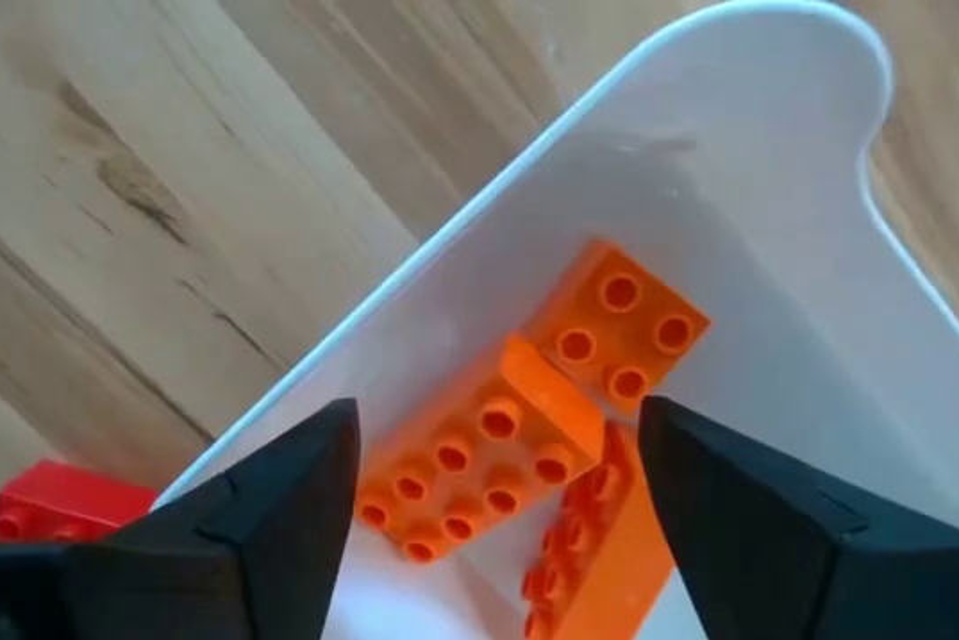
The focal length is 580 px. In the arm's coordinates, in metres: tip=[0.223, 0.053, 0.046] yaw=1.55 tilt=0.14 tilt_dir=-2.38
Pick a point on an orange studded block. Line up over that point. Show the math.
Orange studded block: at (615, 328)
Where the gripper would land: (506, 392)
Gap right in the picture ≈ 0.025 m
Gap up in the picture ≈ 0.011 m
Picture right, in the arm's axes = (cos(yaw), sin(yaw)) = (cos(1.55), sin(1.55)) = (0.021, 1.000)
Picture up, in the arm's axes = (-sin(yaw), cos(yaw)) = (-1.000, 0.021)
Move = gap right · picture right + gap up · picture up = 0.025 · (0.021, 1.000) + 0.011 · (-1.000, 0.021) = (-0.010, 0.025) m
New position = tip + move = (0.223, 0.053) + (-0.010, 0.025) = (0.213, 0.078) m
Length of the move = √((-0.010)² + 0.025²) = 0.027 m
Already lined up (within 0.02 m)? 0.027 ≥ 0.02, so no
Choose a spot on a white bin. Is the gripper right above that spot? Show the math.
White bin: at (699, 163)
Where the gripper would land: (506, 392)
Gap right in the picture ≈ 0.048 m
Gap up in the picture ≈ 0.048 m
Picture right, in the arm's axes = (cos(yaw), sin(yaw)) = (cos(1.55), sin(1.55)) = (0.021, 1.000)
Picture up, in the arm's axes = (-sin(yaw), cos(yaw)) = (-1.000, 0.021)
Move = gap right · picture right + gap up · picture up = 0.048 · (0.021, 1.000) + 0.048 · (-1.000, 0.021) = (-0.047, 0.049) m
New position = tip + move = (0.223, 0.053) + (-0.047, 0.049) = (0.176, 0.102) m
Length of the move = √((-0.047)² + 0.049²) = 0.068 m
Lined up (within 0.02 m)? 0.068 ≥ 0.02, so no
